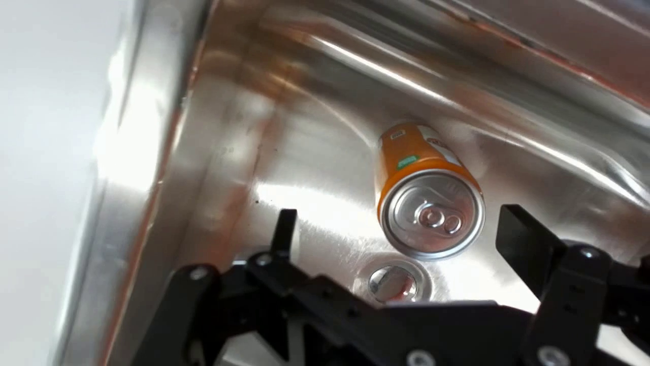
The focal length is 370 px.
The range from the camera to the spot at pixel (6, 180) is 19.4 cm.
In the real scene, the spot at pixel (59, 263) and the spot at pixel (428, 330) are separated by 21.3 cm, point to point.
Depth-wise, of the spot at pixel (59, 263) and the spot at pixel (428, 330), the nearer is the spot at pixel (428, 330).
